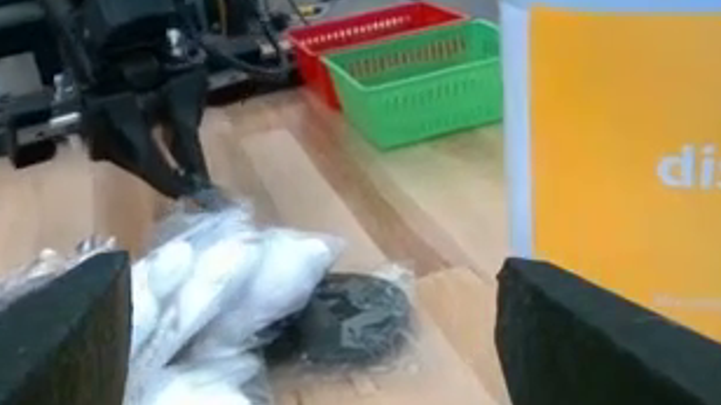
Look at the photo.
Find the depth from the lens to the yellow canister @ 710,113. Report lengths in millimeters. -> Close to 218 millimeters.
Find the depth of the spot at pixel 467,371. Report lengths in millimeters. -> Close to 377 millimeters.
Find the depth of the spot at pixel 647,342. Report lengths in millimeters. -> Close to 82 millimeters.
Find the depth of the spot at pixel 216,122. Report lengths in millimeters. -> Close to 714 millimeters.
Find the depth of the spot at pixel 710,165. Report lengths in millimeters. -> Close to 225 millimeters.
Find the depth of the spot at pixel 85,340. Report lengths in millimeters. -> Close to 81 millimeters.
